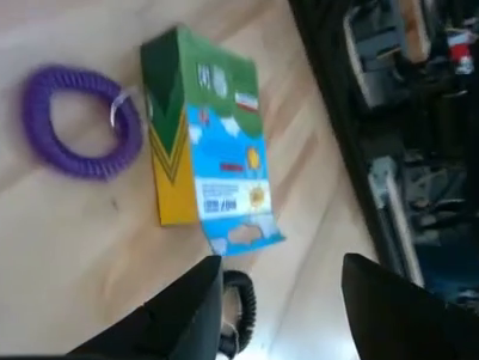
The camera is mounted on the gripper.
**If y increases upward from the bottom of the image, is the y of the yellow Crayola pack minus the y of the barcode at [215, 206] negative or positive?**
positive

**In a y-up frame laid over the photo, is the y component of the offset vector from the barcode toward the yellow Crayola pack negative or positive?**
positive

